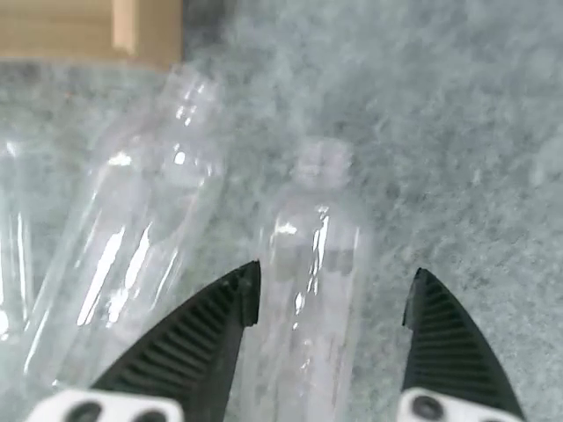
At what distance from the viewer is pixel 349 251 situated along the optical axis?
16.5cm

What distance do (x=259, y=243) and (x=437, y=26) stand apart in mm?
105

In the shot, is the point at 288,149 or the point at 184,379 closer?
the point at 184,379

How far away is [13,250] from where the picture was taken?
0.158 meters

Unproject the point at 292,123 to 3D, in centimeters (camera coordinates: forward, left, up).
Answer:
(15.0, -0.1, 3.3)

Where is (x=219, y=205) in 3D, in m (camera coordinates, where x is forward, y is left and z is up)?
(0.157, 0.028, 0.003)

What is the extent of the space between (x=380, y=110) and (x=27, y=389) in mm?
192

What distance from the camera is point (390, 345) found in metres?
0.179

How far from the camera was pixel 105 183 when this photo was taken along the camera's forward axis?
0.500 feet

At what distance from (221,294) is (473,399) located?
0.223 ft

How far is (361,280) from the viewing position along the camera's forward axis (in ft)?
0.556

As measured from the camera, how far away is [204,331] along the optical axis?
10.0 centimetres

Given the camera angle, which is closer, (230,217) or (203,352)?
(203,352)

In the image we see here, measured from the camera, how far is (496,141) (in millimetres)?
156

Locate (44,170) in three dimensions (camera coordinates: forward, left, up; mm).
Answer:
(150, 92, 16)

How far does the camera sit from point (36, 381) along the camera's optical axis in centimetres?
17.4

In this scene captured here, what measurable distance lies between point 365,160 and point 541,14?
3.21 inches

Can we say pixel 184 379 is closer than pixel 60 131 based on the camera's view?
Yes

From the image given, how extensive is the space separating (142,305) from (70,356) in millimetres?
40

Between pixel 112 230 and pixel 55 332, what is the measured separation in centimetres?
5.3

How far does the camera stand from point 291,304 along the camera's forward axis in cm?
17.1
